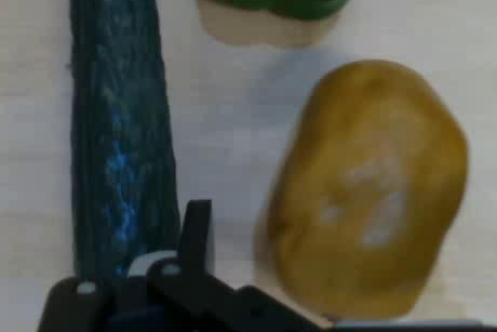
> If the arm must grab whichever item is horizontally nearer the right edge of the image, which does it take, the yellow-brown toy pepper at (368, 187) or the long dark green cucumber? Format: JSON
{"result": "the yellow-brown toy pepper"}
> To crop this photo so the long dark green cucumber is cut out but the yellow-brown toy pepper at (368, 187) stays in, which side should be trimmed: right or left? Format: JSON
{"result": "left"}
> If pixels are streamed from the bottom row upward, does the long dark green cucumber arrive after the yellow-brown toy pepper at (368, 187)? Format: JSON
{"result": "yes"}
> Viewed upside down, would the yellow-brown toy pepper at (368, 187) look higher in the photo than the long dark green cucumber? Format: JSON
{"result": "yes"}
